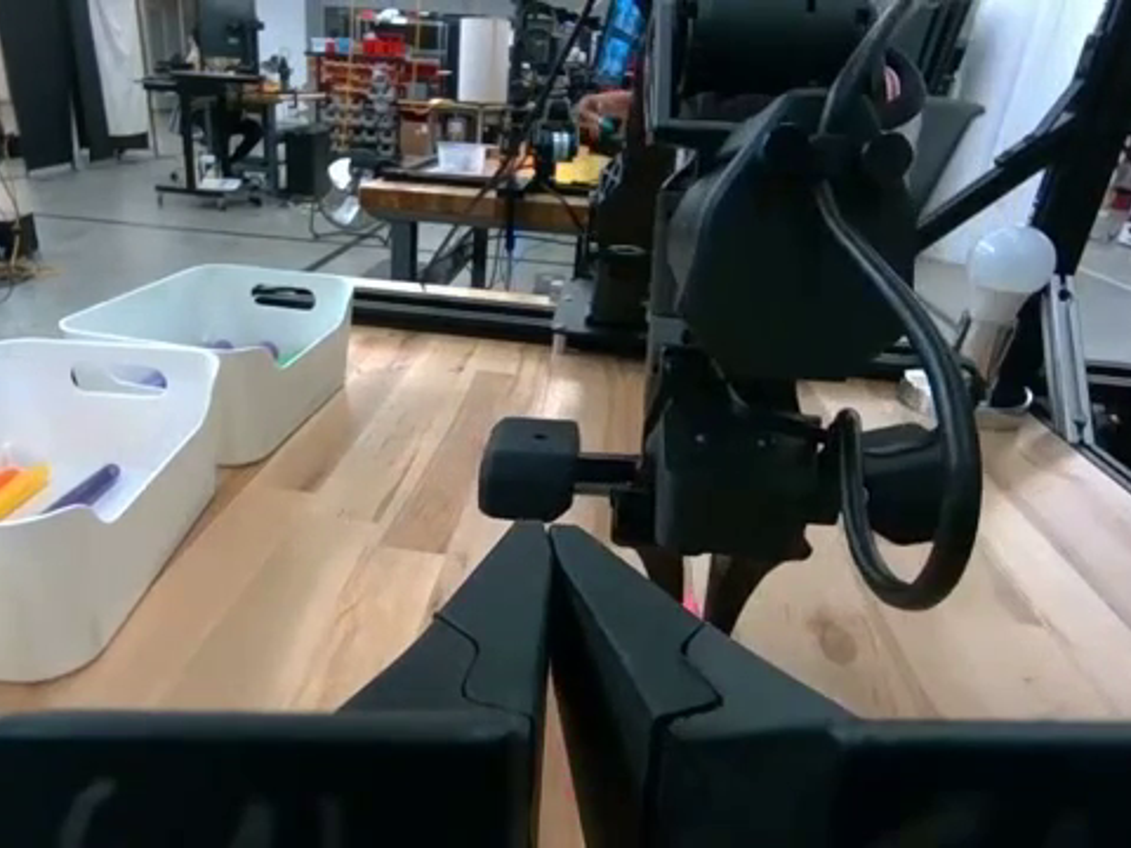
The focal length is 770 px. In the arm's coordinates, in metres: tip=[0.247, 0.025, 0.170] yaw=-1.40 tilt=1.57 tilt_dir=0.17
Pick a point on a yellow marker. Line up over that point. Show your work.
Yellow marker: pixel (31, 479)
Going straight down, the gripper lands: below the image
Offset right in the image ≈ -0.268 m
Offset up in the image ≈ 0.306 m
Image right, in the arm's axes = (cos(yaw), sin(yaw)) = (cos(-1.40), sin(-1.40)) = (0.170, -0.985)
Image up, in the arm's axes = (-sin(yaw), cos(yaw)) = (0.985, 0.170)
Move = offset right × image right + offset up × image up = -0.268 × (0.170, -0.985) + 0.306 × (0.985, 0.170) = (0.256, 0.316) m
New position = tip + move = (0.247, 0.025) + (0.256, 0.316) = (0.503, 0.341) m
Distance to move = √(0.256² + 0.316²) = 0.407 m
Lined up already (within 0.02 m)? 0.407 ≥ 0.02, so no
